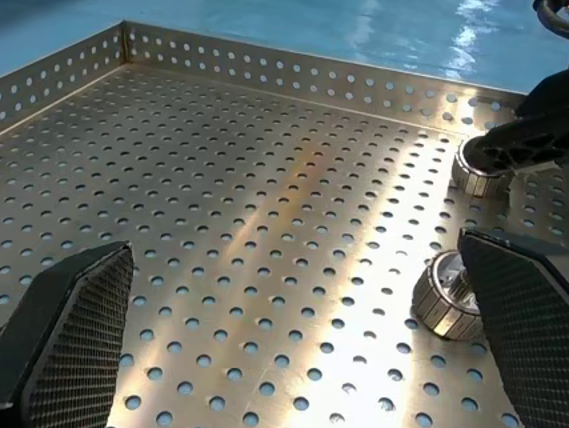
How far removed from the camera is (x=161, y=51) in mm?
450

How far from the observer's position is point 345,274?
0.271 metres

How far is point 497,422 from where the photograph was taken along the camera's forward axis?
214mm

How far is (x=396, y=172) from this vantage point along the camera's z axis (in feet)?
1.134

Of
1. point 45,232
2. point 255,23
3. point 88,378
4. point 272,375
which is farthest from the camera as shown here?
point 255,23

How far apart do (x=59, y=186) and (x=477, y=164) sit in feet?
0.833

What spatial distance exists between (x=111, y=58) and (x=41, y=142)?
132mm

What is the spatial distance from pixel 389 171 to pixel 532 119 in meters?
0.092

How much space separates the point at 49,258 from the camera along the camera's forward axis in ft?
0.876

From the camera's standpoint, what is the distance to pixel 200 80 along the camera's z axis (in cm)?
44.3

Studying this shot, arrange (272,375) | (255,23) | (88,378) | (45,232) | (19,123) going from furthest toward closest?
(255,23) → (19,123) → (45,232) → (272,375) → (88,378)

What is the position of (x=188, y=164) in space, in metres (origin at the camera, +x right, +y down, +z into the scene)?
(-0.063, -0.032, 0.341)

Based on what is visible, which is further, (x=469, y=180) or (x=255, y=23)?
(x=255, y=23)

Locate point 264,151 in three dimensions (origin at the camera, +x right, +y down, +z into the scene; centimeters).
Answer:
(-1.4, -4.3, 35.8)

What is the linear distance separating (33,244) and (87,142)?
108mm

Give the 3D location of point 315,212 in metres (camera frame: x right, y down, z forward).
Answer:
(0.017, -0.001, 0.309)

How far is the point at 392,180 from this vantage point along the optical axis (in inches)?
13.32

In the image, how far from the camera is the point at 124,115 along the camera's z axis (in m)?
0.390

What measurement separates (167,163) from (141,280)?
4.20 inches

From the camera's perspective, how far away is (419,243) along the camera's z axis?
0.292 m

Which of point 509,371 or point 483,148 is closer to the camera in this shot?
point 509,371

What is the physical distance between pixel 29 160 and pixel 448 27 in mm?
458

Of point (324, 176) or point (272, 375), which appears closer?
point (272, 375)
